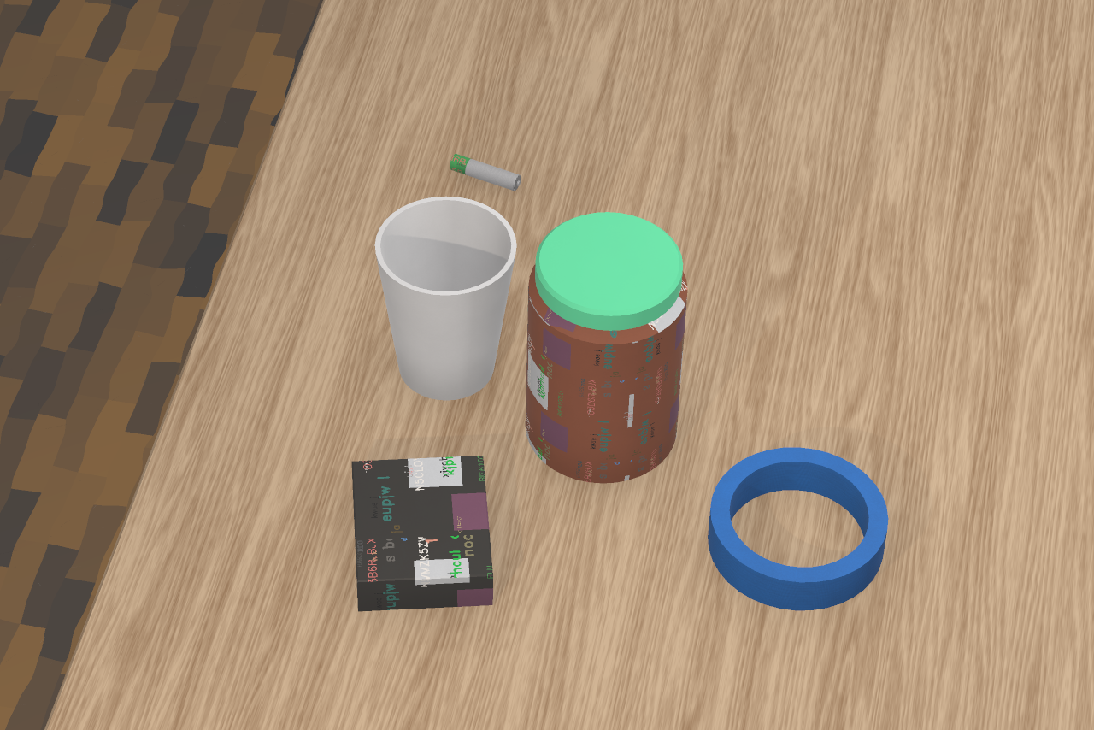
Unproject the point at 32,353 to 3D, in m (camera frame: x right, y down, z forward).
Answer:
(-0.517, -0.012, 3.028)

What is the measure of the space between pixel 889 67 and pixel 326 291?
40.8 cm

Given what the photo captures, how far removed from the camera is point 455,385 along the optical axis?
1.715 meters

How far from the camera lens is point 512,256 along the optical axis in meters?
1.669

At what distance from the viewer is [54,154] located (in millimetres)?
3231

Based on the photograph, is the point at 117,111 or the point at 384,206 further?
the point at 117,111

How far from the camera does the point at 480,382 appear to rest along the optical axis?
172.6cm

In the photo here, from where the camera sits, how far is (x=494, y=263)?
5.609ft

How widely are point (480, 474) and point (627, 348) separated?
118 mm

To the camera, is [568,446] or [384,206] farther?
[384,206]

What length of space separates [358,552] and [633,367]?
0.582 ft

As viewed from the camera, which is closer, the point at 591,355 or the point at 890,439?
the point at 591,355

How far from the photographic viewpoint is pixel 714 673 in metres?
1.595

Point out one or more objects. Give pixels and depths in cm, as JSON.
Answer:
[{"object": "battery", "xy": [485, 172], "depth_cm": 184.5}, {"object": "jar", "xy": [604, 347], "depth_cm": 159.8}]

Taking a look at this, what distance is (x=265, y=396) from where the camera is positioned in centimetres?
172.5

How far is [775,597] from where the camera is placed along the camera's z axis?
1620mm

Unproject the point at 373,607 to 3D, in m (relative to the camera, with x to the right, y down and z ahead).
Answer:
(-0.093, 0.130, 1.616)

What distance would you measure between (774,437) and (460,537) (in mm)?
205
